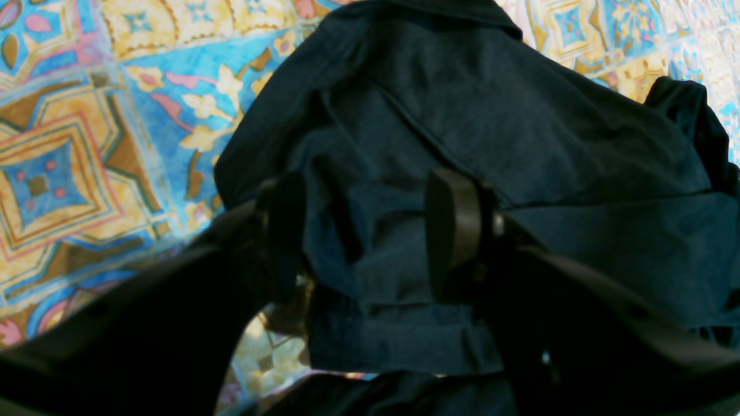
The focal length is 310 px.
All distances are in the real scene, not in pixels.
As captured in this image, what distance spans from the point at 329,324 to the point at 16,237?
142mm

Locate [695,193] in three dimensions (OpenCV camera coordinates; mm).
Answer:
(264, -15, 255)

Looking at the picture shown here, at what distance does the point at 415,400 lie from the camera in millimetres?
177

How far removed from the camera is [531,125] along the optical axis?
0.706 ft

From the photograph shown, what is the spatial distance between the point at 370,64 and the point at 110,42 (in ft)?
0.42

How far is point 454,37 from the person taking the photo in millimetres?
205

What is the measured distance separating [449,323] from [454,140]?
114 mm

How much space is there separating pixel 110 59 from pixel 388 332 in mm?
195

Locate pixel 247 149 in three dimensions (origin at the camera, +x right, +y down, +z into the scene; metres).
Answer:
(-0.066, -0.032, 0.162)

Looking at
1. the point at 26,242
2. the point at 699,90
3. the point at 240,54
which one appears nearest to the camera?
the point at 26,242

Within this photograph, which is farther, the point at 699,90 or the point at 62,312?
the point at 699,90

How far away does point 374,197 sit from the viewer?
0.18 metres

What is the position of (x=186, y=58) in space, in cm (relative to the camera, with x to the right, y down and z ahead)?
(-9.5, -7.7, 15.6)

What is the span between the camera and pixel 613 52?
0.27m

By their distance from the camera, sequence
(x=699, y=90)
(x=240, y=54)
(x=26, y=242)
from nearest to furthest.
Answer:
(x=26, y=242), (x=240, y=54), (x=699, y=90)

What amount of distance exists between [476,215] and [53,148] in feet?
0.58

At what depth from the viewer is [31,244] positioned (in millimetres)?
131

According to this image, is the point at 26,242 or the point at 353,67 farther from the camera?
the point at 353,67

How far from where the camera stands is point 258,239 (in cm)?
8.3

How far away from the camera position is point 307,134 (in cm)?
16.8

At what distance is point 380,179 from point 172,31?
0.13m

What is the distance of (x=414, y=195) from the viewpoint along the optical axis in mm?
183

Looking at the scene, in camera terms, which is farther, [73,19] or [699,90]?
[699,90]
